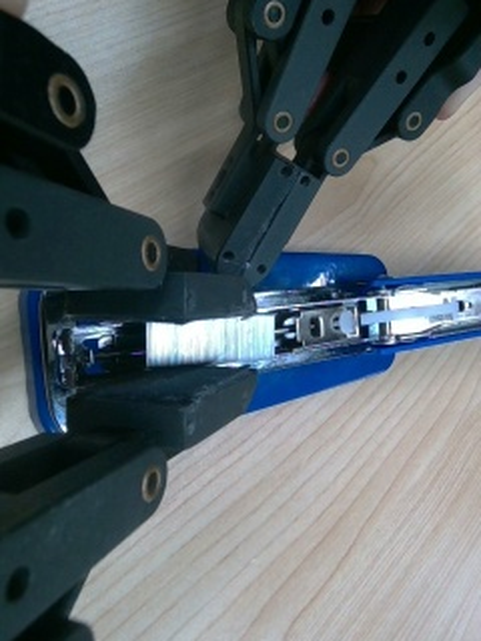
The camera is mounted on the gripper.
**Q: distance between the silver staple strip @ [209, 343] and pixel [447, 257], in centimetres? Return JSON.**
{"answer_cm": 16.1}

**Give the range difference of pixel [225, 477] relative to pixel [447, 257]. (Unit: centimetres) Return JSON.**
{"answer_cm": -5.6}

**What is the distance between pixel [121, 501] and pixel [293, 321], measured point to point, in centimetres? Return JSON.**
{"answer_cm": 7.3}

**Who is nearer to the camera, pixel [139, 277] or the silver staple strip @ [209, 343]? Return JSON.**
{"answer": "pixel [139, 277]"}

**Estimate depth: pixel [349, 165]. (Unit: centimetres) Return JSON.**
{"answer_cm": 11.3}

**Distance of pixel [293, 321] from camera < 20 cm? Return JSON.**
{"answer": true}

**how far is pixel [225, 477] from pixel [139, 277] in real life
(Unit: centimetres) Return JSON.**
{"answer_cm": 11.0}

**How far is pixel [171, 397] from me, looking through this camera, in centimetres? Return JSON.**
{"answer_cm": 7.3}

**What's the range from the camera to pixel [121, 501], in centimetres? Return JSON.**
{"answer_cm": 6.1}

